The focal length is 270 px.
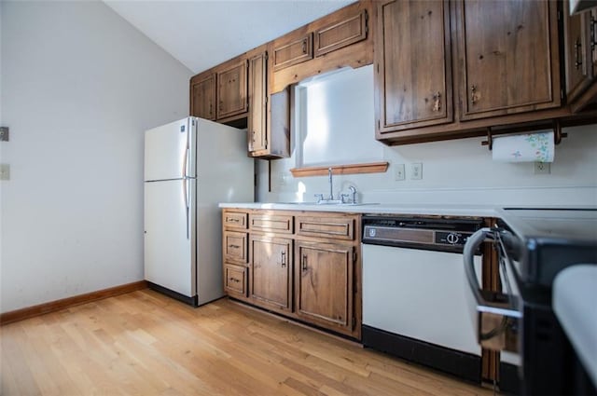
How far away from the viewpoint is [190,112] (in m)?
3.34

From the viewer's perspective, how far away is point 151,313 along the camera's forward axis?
7.39 ft

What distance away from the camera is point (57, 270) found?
7.80ft

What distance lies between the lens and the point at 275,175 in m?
2.85

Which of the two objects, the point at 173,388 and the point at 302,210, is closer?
the point at 173,388

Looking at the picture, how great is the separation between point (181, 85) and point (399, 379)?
352cm

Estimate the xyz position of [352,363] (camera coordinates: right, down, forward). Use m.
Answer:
(0.30, 0.94, 1.55)

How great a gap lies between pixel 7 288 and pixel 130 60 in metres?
2.32

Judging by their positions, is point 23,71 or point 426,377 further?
point 23,71

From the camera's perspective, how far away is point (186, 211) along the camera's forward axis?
7.86ft

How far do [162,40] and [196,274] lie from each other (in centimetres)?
253

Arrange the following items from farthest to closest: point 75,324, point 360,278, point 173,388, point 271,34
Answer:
point 271,34 > point 75,324 > point 360,278 > point 173,388

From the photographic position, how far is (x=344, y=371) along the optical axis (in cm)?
148

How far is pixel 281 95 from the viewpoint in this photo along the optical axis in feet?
8.58

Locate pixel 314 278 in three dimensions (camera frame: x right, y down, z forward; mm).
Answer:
(112, 551, 1878)

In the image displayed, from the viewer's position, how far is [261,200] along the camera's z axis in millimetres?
2961

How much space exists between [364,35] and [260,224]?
5.33ft

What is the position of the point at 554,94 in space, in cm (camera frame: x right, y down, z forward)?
(126, -51, 134)

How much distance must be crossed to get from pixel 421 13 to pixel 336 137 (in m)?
1.05

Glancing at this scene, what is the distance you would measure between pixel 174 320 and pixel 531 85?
274 centimetres

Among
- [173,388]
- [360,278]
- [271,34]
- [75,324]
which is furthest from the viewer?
[271,34]

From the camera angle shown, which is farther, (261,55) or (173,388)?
(261,55)

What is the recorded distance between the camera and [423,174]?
1989mm
